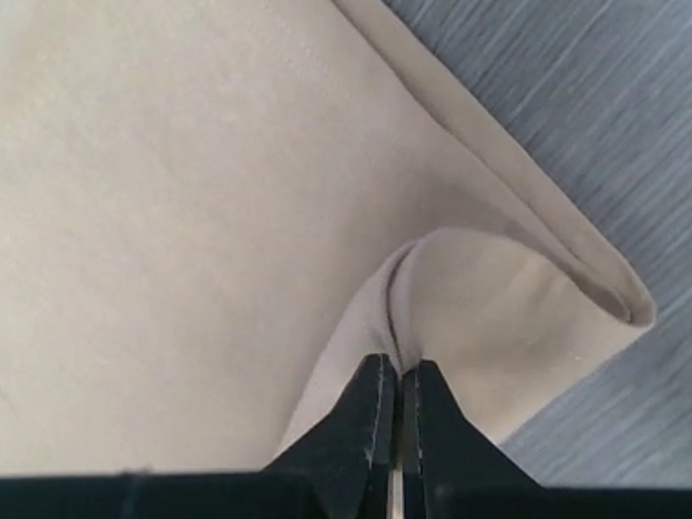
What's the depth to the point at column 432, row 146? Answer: About 200 millimeters.
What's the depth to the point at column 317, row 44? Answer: About 201 millimeters.
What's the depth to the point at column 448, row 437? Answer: About 97 millimeters.
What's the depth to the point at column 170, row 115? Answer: About 225 millimeters.
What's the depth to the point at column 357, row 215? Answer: About 215 millimeters.
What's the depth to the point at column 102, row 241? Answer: About 251 millimeters.
